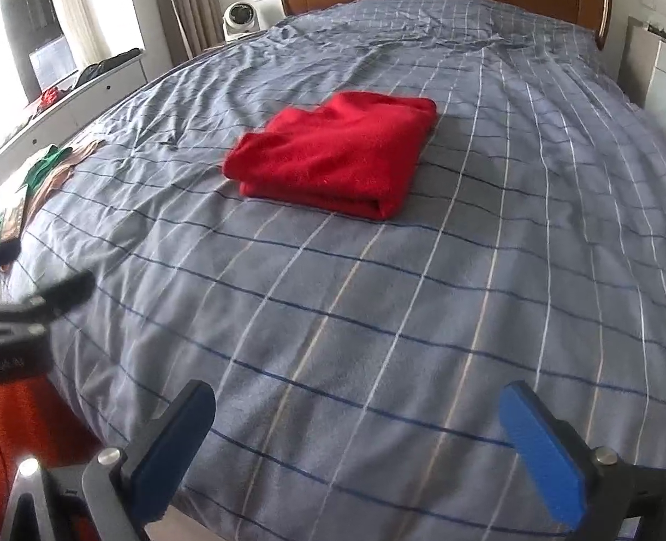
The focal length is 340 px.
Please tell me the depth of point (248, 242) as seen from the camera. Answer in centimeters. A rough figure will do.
28 centimeters, roughly.
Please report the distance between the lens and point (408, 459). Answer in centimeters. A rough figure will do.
The camera is 16 centimeters from point (408, 459).
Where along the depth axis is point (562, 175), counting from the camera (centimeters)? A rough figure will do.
It's 30 centimeters away.
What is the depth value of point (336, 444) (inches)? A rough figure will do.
Roughly 7 inches from the viewpoint.
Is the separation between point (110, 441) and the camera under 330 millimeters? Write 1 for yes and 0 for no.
1
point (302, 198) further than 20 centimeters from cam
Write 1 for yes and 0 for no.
1
